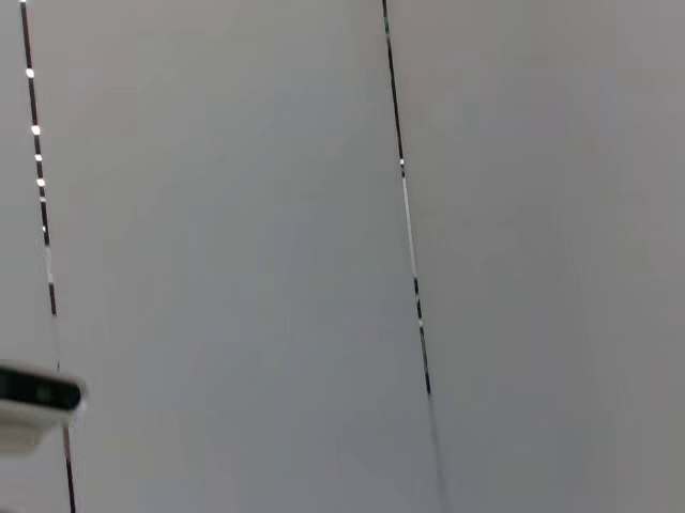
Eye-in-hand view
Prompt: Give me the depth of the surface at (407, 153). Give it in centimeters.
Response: Looks like 76.9 centimetres.

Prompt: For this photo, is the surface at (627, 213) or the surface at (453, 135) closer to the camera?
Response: It looks like the surface at (627, 213) is nearer.

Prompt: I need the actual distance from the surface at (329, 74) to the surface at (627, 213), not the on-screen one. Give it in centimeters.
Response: About 38.1 centimetres apart.

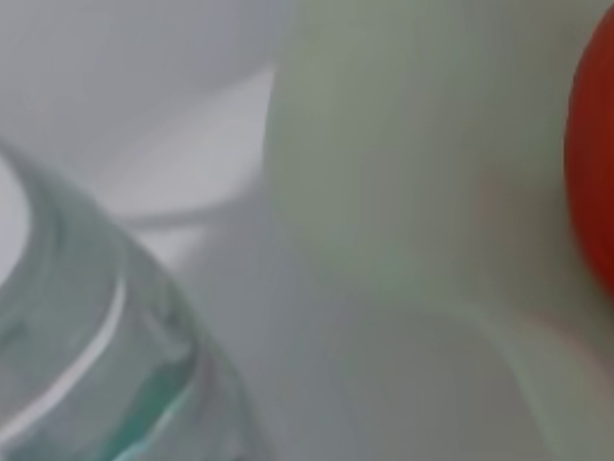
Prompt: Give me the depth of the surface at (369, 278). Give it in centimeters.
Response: Looks like 26.0 centimetres.

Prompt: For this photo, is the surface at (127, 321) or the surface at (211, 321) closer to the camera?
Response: It looks like the surface at (127, 321) is nearer.

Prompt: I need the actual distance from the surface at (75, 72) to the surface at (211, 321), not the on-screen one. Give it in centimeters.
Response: About 6.9 centimetres apart.

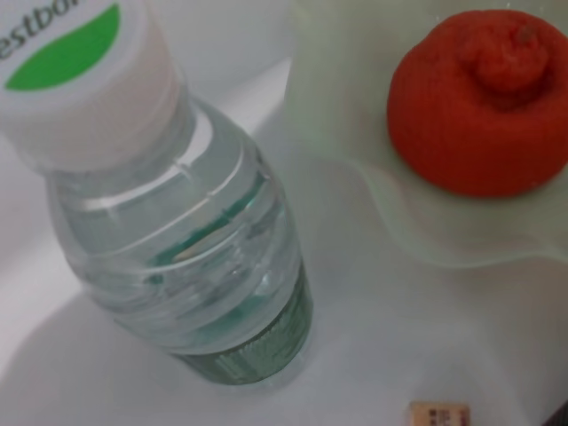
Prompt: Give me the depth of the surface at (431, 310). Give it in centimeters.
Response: Looks like 23.5 centimetres.

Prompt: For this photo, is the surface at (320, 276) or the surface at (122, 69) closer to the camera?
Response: It looks like the surface at (122, 69) is nearer.

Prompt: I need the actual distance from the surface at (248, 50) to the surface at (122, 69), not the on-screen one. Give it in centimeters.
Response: About 24.3 centimetres apart.

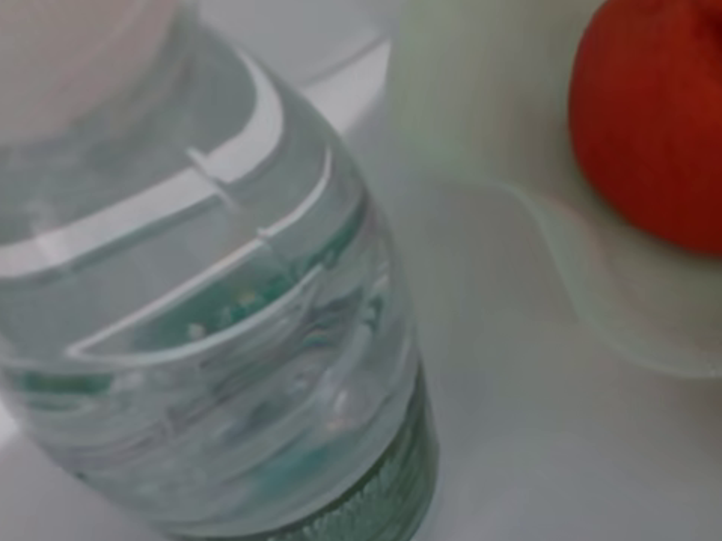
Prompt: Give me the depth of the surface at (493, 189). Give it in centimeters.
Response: Looks like 26.0 centimetres.

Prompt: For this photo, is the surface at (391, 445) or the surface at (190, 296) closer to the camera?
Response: It looks like the surface at (190, 296) is nearer.

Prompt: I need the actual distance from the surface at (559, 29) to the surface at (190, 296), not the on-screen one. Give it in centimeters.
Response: About 19.9 centimetres apart.

